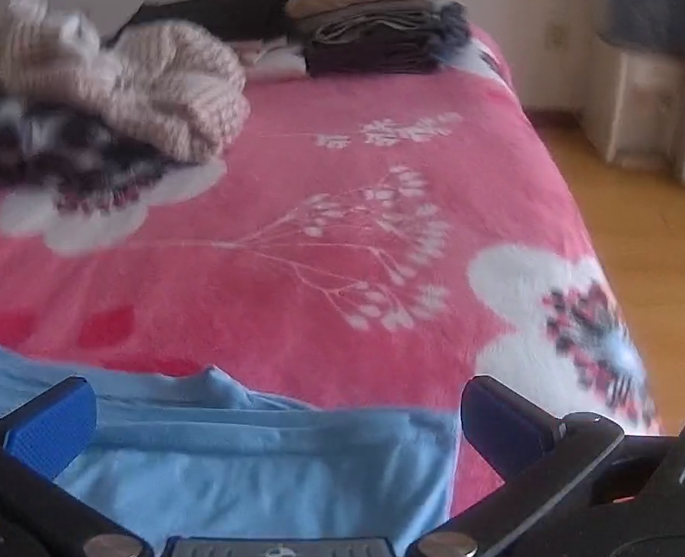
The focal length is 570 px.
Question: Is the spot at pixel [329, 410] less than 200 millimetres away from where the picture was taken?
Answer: No

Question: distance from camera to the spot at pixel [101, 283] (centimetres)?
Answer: 43.7 centimetres

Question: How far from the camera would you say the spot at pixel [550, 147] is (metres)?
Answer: 1.681 metres

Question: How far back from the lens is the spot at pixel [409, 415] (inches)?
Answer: 11.9 inches

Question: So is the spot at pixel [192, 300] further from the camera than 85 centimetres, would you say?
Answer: No

